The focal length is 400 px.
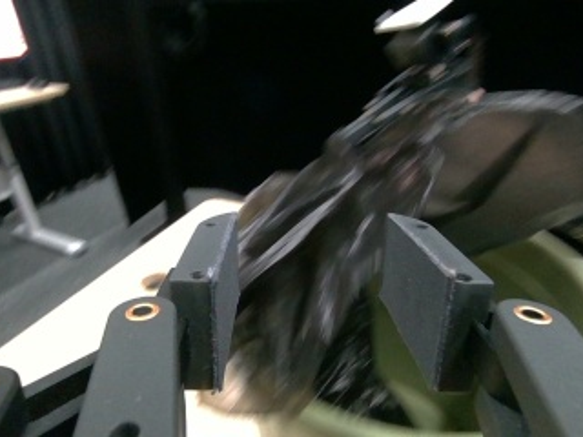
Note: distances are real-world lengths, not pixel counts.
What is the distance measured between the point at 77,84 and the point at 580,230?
8.869 ft

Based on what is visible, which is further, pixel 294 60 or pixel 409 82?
pixel 294 60

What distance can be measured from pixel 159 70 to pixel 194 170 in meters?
0.51

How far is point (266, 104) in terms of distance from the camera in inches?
62.33

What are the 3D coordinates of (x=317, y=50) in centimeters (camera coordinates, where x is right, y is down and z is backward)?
(9.1, -58.9, -138.3)

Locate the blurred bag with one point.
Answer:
(483, 164)

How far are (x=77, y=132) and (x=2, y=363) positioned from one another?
2.39 metres

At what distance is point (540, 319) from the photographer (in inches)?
2.67

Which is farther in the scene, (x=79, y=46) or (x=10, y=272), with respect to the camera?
(x=10, y=272)

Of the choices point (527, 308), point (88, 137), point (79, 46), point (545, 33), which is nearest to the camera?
point (527, 308)

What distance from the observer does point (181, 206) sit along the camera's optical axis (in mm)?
1877

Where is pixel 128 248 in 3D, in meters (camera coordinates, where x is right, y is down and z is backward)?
(-0.789, 0.145, -1.882)

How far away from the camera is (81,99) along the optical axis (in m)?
2.43

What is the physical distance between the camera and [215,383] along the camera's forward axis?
0.254 ft

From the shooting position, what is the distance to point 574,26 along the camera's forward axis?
104.8 cm

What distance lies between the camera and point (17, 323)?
144.7 cm

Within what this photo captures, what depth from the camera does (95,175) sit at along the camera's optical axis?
2.65m

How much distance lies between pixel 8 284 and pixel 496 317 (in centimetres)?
204.5
